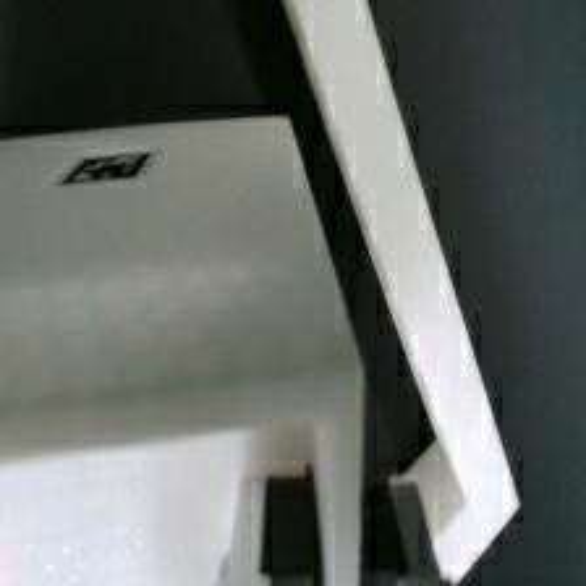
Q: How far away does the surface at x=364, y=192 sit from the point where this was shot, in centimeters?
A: 14.8
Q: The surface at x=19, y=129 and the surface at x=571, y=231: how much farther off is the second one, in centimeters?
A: 4.1
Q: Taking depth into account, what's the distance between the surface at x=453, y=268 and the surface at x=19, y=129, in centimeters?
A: 18.3
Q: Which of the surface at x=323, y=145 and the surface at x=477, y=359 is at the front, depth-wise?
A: surface at x=323, y=145
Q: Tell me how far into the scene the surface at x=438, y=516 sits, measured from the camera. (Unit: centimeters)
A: 18.7
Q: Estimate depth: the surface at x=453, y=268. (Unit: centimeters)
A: 19.2
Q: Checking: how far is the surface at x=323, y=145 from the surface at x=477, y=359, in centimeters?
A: 9.9
